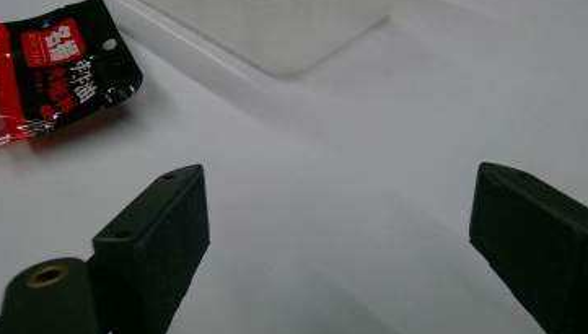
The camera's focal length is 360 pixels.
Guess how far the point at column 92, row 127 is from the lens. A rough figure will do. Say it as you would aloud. twenty centimetres
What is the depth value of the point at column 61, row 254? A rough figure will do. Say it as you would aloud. fifteen centimetres
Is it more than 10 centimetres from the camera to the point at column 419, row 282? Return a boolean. true
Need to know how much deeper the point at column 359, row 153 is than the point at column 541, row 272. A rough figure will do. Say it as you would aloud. twelve centimetres
